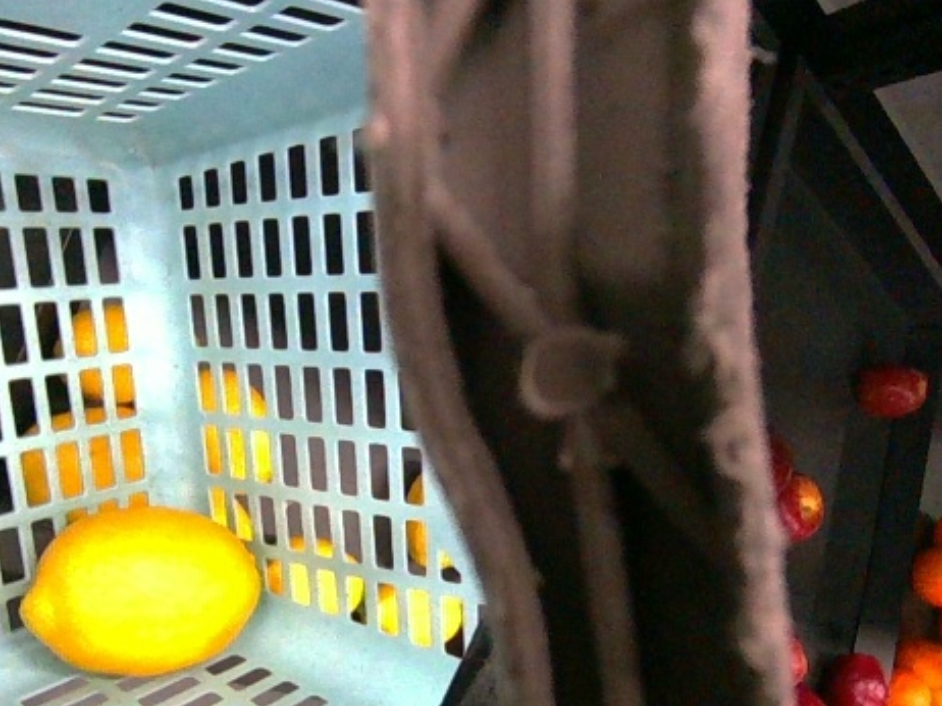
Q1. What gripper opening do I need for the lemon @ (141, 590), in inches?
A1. ~3.2 in

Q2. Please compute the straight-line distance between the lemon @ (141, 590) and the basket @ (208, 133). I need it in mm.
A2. ~166 mm

